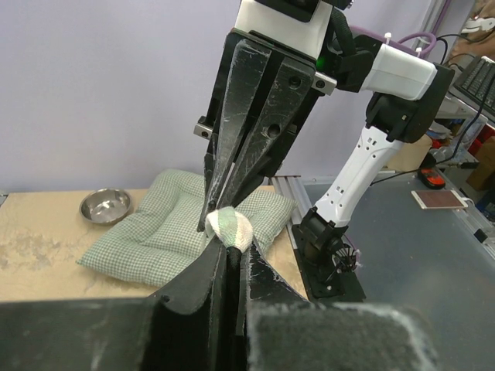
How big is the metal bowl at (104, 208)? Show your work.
Actual size ≈ 11.5 cm
Opposite edges: (80, 207), (130, 207)
Apparent size = 130 - 80 = 50 px
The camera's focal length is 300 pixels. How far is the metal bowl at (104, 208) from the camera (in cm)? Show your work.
Depth = focal length * actual size / apparent size = 300 * 11.5 / 50 = 69.0 cm
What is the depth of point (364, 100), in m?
0.783
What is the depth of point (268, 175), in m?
0.251
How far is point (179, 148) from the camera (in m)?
0.797
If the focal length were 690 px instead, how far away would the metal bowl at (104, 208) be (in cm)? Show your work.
Depth = focal length * actual size / apparent size = 690 * 11.5 / 50 = 158.7 cm
